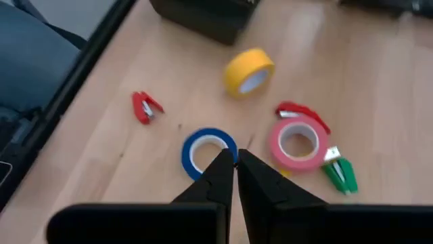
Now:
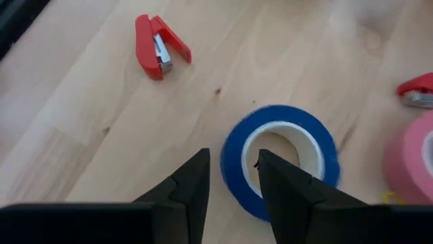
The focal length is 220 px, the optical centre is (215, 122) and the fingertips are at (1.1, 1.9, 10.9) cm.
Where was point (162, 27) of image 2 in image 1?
[146, 97]
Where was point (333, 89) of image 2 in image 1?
[242, 115]
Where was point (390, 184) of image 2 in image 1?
[274, 164]
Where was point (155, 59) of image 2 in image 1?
[144, 114]
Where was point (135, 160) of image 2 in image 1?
[139, 168]
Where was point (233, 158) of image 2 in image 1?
[186, 157]
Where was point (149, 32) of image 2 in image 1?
[140, 100]
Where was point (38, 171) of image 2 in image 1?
[85, 183]
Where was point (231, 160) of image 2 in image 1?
[185, 158]
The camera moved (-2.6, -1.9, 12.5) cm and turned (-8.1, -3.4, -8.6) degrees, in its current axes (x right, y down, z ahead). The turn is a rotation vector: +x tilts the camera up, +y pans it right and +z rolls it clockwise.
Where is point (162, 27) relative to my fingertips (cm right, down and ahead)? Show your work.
In image 1: (146, 97)
Lens distortion: small
Corrected for the turn = (146, 97) rotated by (8.1, 3.4, 8.6) degrees = (165, 56)
Shift in y = 56 − 27 = 29 px
Pixels from centre = 56 − 122 = -66 px
Depth = (focal length × move down − pixels from centre × move ahead) ÷ shift = (220 × (-1.9) − (-66) × 12.5) ÷ 29 = (-418 − (-825)) ÷ 29 = 407 ÷ 29 = 14.0 cm
Right of the camera = (x − centre x) × depth ÷ focal length = (162 − 215) × 14.0 ÷ 220 = -3.4 cm
Down from the camera = (y − centre y) × depth ÷ focal length = (27 − 122) × 14.0 ÷ 220 = -6.0 cm
Offset = (right, down, depth) − fingertips = (-3.4, -6.0, 14.0) − (1.1, 1.9, 10.9) = (-4.5, -7.9, 3.1) cm
Would closing now pinch that exact spot? no
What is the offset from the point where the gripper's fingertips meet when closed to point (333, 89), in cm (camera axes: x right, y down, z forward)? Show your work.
In image 1: (242, 115)
Lens distortion: small
Corrected for the turn = (242, 115) rotated by (8.1, 3.4, 8.6) degrees = (259, 89)
Shift in x = 259 − 333 = -74 px
Pixels from centre = 259 − 215 = 44 px
Depth = (focal length × move right − pixels from centre × move ahead) ÷ shift = (220 × (-2.6) − 44 × 12.5) ÷ (-74) = (-572 − 550) ÷ (-74) = -1122 ÷ (-74) = 15.2 cm
Right of the camera = (x − centre x) × depth ÷ focal length = (333 − 215) × 15.2 ÷ 220 = 8.2 cm
Down from the camera = (y − centre y) × depth ÷ focal length = (89 − 122) × 15.2 ÷ 220 = -2.3 cm
Offset = (right, down, depth) − fingertips = (8.2, -2.3, 15.2) − (1.1, 1.9, 10.9) = (7.1, -4.2, 4.3) cm
Would closing now pinch that exact spot? no
